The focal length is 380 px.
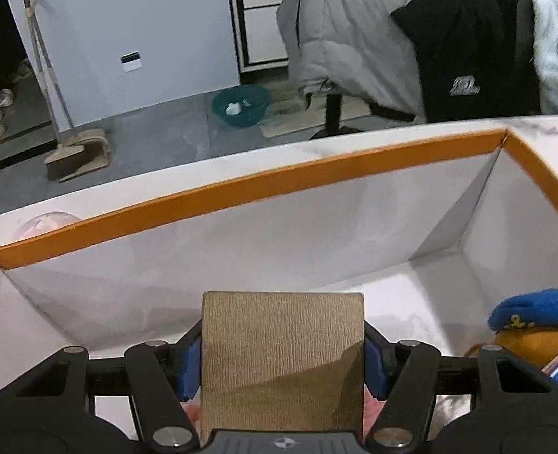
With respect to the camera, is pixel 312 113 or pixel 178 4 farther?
pixel 312 113

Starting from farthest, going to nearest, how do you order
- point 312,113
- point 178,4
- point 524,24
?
point 312,113
point 178,4
point 524,24

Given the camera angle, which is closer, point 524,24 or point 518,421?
point 518,421

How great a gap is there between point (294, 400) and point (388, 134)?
12.45 inches

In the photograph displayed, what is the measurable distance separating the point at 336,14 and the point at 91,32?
119.0cm

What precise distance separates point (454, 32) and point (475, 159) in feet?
1.660

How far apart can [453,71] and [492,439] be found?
2.242 feet

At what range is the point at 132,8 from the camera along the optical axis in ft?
4.181

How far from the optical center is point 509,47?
0.437 m

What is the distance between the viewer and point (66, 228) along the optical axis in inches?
6.13

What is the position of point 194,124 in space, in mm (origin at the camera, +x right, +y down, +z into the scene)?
(-384, -468, 1636)

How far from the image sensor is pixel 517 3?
375 millimetres

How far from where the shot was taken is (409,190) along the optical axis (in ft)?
0.663

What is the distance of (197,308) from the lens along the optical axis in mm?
229

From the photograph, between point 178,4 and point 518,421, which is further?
point 178,4

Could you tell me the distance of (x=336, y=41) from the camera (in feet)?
2.149

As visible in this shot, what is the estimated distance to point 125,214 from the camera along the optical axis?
0.160 m

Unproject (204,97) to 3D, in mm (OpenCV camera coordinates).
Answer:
(-356, -623, 1710)

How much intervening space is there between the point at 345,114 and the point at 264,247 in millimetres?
804

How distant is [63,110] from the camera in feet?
4.607

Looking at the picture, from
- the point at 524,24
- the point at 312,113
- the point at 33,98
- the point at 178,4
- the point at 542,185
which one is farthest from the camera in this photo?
the point at 33,98

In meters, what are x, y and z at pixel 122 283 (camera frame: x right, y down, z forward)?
(-0.085, 0.030, 0.191)

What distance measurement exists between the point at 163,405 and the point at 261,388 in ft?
0.166
